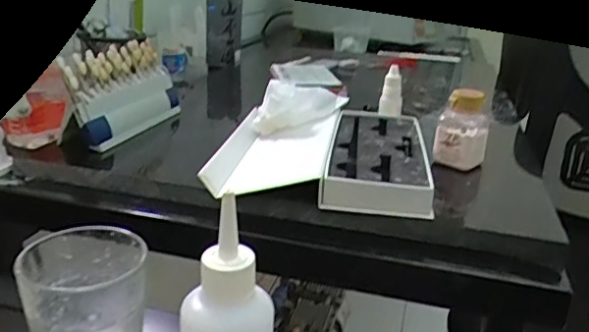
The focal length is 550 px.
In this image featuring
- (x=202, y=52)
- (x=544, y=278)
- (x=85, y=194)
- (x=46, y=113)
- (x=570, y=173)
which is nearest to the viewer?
(x=544, y=278)

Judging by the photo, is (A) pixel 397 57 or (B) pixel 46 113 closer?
(B) pixel 46 113

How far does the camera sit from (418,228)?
1.392ft

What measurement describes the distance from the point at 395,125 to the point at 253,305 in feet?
1.199

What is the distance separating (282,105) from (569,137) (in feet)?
2.285

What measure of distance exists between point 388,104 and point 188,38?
0.445m

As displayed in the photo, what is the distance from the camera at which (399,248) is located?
41.5cm

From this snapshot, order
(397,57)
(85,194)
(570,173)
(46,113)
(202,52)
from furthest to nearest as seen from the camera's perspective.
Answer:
(397,57), (570,173), (202,52), (46,113), (85,194)

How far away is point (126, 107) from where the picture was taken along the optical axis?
0.578 m

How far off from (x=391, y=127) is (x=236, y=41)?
533 mm

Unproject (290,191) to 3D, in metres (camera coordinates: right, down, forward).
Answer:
(-0.004, 0.020, 0.439)

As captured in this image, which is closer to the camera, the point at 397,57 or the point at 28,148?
the point at 28,148

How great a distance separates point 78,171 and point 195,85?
0.482 metres

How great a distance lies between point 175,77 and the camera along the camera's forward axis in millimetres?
915

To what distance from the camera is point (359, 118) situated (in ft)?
1.981

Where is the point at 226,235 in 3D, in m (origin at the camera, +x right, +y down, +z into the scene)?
(-0.033, 0.033, 0.264)

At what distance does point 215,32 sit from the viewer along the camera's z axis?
1027mm

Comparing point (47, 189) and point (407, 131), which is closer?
point (47, 189)

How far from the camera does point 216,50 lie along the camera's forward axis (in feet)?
3.402

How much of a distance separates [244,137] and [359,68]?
1.847 ft

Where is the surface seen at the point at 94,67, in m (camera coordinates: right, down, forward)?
(-0.196, -0.097, 0.537)

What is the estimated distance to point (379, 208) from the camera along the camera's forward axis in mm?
422

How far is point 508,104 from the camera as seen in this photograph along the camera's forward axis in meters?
0.825
